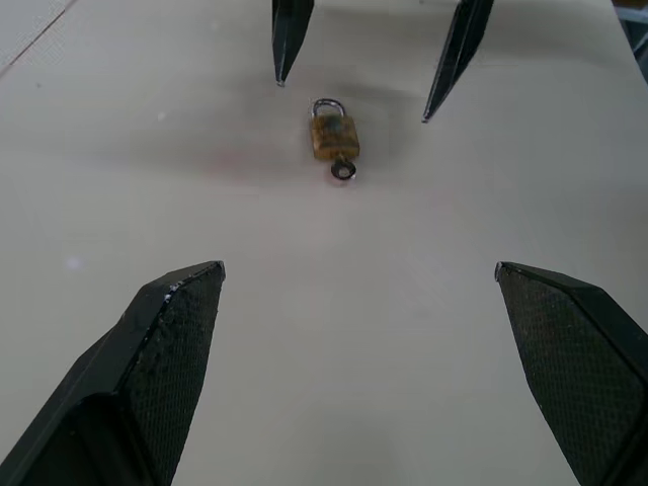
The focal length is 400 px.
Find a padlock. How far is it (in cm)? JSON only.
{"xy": [334, 135], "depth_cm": 19.6}
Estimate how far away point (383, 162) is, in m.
0.194
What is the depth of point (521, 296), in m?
0.091
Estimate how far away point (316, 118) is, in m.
0.202
